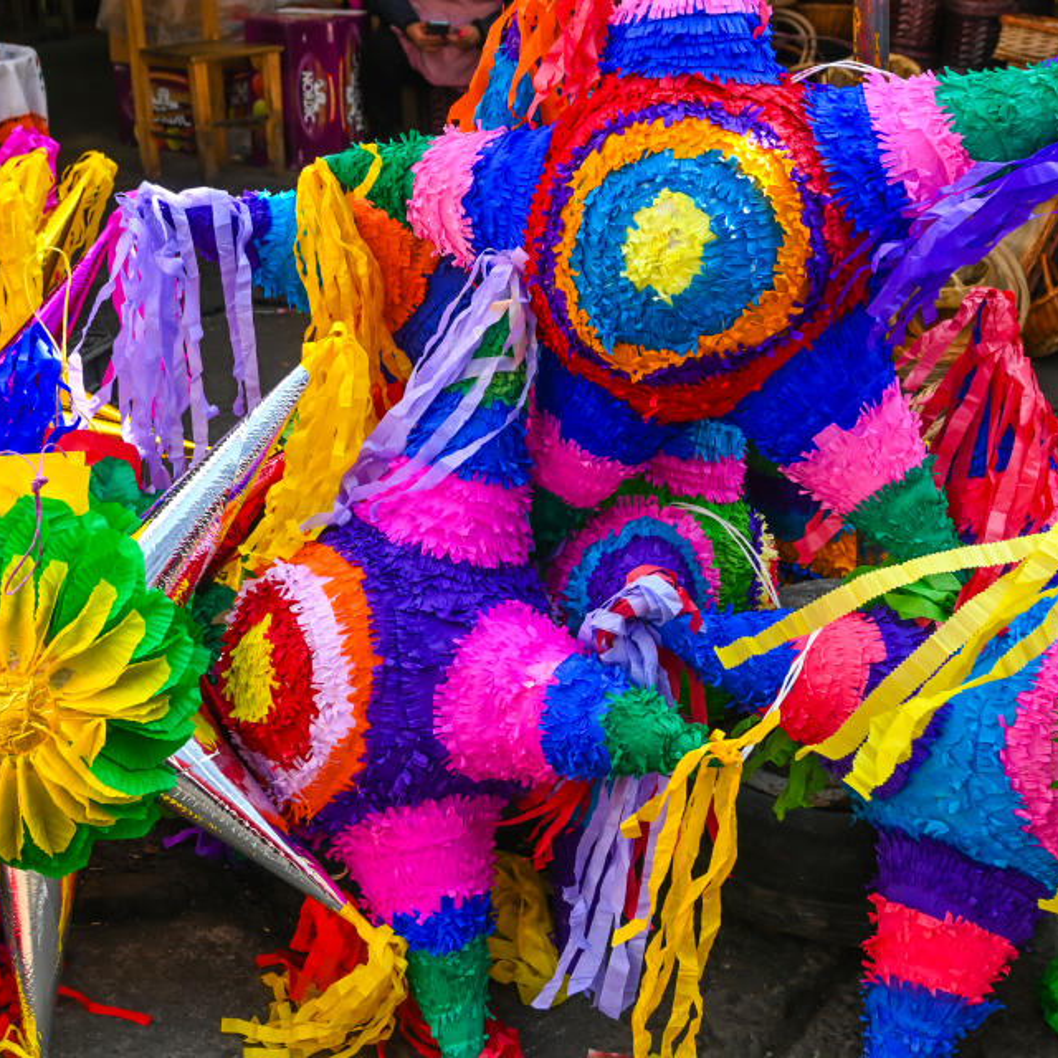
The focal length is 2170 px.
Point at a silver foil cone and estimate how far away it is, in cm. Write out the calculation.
Position in the image: (212, 486)
Opposite edges: (146, 572), (303, 369)
Size in pixels = sqrt((303 - 146)^2 + (572 - 369)^2) = 257 px
Physical size ≈ 23.4 cm
Distance from the camera = focal length * physical size / size in pixels = 2170 * 23.4 / 257 = 197.6 cm
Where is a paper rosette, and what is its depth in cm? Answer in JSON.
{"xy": [25, 686], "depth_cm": 173.9}
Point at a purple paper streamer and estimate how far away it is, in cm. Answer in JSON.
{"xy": [1027, 182], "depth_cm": 183.0}
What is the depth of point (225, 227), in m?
2.122
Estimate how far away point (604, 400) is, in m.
2.022
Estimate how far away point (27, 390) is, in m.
2.007
